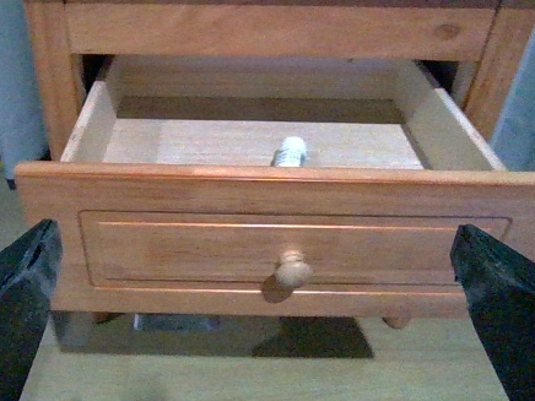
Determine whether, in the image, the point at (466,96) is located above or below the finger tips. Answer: Above.
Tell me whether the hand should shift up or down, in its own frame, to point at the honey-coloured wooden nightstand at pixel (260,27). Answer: Down.
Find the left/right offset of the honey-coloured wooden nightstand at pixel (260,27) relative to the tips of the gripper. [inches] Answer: Right by 1.5 inches.
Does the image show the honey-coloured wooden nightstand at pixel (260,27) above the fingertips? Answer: Yes.
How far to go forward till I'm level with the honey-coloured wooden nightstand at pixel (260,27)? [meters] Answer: 0.357 meters.
